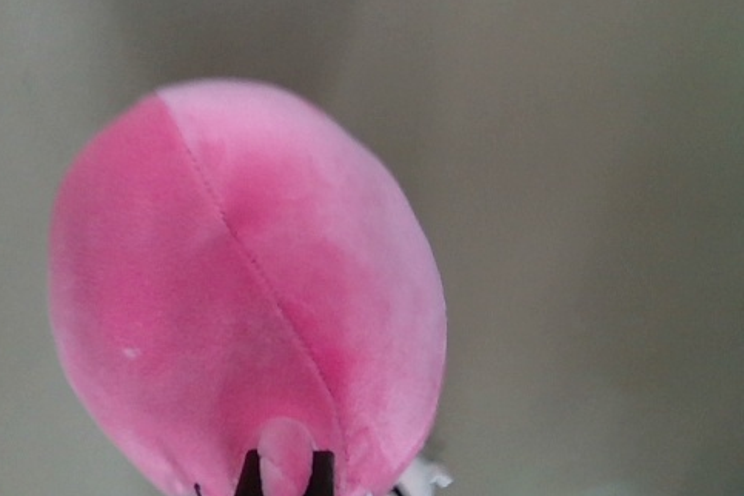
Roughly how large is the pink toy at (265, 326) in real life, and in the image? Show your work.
Physical size ≈ 13.0 cm
Endpoints: (106, 127), (392, 485)
Apparent size = √((392 − 106)² + (485 − 127)²) = 458 px
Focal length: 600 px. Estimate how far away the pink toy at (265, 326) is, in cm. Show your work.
Distance = focal length × physical size / apparent size = 600 × 13.0 / 458 = 17.0 cm
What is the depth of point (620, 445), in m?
0.730
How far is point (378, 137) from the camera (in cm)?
43.6
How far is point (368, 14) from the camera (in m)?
0.389
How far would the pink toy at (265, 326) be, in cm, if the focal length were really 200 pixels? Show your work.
Distance = focal length × physical size / apparent size = 200 × 13.0 / 458 = 5.7 cm
